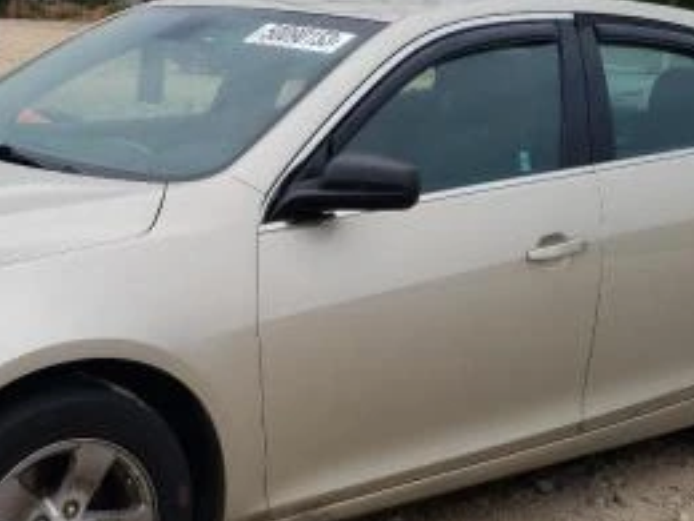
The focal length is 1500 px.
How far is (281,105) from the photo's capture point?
3.81 m

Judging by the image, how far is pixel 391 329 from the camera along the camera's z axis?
12.3ft

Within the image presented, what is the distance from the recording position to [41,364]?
3111 millimetres

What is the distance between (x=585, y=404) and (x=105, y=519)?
1620 millimetres

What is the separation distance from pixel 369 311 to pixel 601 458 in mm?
1731

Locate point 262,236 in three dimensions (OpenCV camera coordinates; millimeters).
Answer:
(-199, -56, 3547)

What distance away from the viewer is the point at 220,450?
11.4 ft

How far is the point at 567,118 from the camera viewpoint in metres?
4.34

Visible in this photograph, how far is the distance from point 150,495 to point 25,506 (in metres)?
0.31

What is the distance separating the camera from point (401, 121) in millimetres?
3954

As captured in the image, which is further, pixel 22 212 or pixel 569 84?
pixel 569 84

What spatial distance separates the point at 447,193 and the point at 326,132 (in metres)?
0.40

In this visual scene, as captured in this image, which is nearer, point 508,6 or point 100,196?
point 100,196

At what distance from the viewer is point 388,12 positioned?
13.7ft

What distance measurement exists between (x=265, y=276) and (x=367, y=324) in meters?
0.32

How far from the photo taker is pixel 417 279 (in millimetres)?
3801

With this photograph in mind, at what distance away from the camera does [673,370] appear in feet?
15.1

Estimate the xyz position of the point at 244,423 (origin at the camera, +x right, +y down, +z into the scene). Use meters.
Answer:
(-0.24, 0.38, 3.48)

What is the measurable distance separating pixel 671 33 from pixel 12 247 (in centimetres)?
247

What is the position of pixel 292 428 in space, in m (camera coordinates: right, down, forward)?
(-0.13, 0.40, 3.59)

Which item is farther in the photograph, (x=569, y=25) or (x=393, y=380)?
(x=569, y=25)
